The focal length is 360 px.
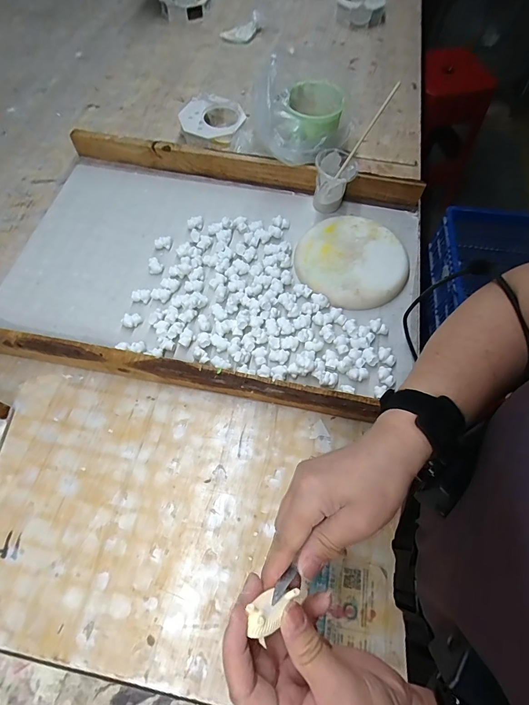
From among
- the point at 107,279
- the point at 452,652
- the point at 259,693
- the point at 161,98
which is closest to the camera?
the point at 259,693

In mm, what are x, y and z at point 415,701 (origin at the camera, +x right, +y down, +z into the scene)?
(95, 220, 228)

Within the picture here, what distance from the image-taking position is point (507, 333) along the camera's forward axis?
0.295m

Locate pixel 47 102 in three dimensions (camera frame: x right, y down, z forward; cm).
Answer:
(-41.9, -48.3, 69.8)

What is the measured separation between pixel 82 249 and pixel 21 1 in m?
0.812

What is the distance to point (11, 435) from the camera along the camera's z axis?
0.434 meters

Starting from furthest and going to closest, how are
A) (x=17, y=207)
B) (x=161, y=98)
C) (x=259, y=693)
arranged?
(x=161, y=98), (x=17, y=207), (x=259, y=693)

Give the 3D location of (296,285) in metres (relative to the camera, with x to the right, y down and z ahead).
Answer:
(0.045, -0.095, 0.510)

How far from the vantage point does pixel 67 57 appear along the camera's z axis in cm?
75.3

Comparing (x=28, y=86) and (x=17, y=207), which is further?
(x=28, y=86)

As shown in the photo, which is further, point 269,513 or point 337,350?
point 337,350

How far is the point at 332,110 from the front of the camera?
23.80 inches

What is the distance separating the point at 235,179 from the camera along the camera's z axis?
613 mm

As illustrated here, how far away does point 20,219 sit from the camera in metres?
0.581

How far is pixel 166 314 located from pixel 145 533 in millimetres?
268

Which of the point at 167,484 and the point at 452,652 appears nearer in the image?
the point at 452,652

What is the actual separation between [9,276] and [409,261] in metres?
0.587

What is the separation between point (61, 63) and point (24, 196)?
373mm

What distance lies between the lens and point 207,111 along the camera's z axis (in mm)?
626

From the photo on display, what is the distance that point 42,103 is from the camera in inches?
27.44

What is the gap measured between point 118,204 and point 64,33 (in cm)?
53.2

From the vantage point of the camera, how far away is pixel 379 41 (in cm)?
76.2

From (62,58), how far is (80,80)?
0.086 meters
